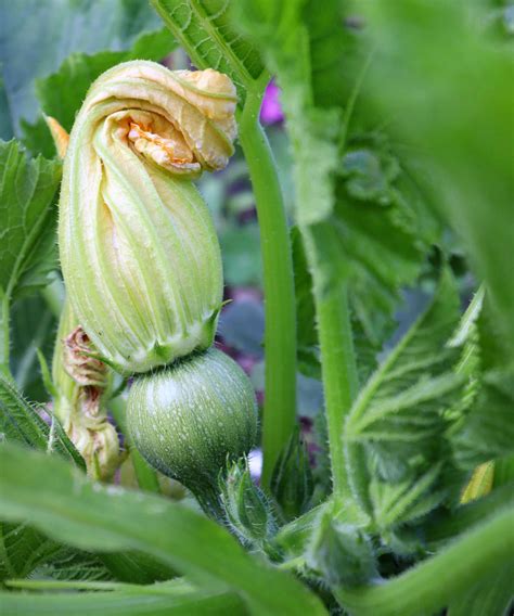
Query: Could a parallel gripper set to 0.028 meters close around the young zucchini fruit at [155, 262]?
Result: no
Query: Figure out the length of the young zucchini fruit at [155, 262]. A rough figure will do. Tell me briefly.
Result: It's about 0.15 meters long.
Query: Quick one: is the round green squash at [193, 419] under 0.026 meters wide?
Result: no
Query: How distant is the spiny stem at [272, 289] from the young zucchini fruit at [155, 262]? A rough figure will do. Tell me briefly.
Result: Around 0.09 meters.
